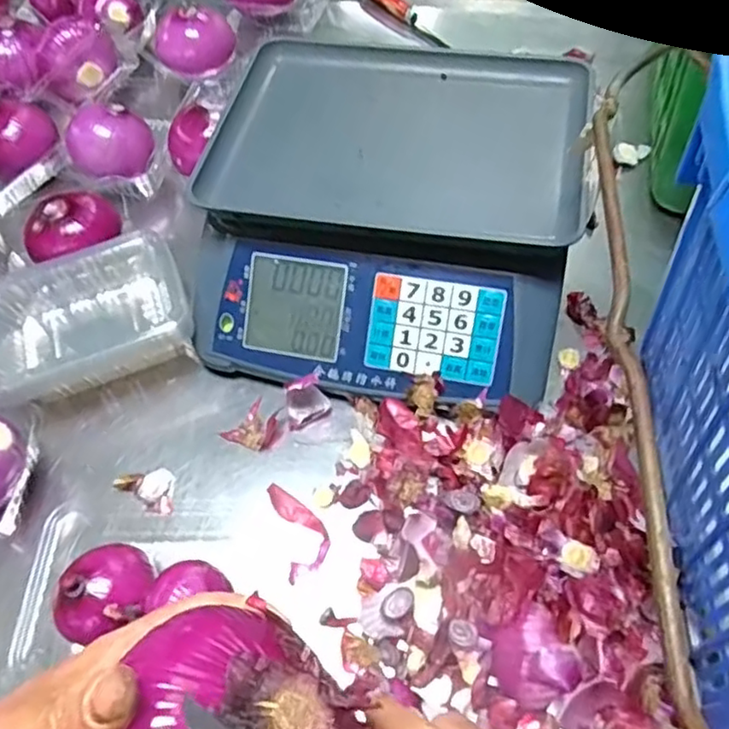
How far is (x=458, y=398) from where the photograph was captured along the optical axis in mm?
542

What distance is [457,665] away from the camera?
44.3cm

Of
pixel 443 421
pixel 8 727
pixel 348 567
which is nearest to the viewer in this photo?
pixel 8 727

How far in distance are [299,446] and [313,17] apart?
2.121 ft

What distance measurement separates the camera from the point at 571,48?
2.664 ft

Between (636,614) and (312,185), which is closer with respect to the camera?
(636,614)

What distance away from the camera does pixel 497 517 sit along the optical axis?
490 millimetres

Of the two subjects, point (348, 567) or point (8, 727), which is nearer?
point (8, 727)

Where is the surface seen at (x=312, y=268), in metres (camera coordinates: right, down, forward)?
(-0.046, -0.084, 0.559)

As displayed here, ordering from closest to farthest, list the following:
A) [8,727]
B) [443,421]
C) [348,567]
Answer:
1. [8,727]
2. [348,567]
3. [443,421]

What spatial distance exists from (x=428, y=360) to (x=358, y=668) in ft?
0.803

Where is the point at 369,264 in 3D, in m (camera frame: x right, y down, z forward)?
(0.004, -0.086, 0.545)

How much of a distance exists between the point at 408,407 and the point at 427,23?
0.588 m

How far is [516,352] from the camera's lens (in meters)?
0.528

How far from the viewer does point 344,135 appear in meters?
0.623

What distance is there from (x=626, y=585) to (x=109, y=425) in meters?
0.456

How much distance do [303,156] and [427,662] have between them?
1.438 ft

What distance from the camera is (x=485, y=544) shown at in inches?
18.93

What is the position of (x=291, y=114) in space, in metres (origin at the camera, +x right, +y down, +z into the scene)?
(-0.071, -0.241, 0.616)

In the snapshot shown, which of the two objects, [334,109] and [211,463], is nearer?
[211,463]

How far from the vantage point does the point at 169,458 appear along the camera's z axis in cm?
56.2

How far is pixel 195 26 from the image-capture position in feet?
2.622

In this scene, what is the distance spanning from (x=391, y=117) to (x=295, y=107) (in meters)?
0.095
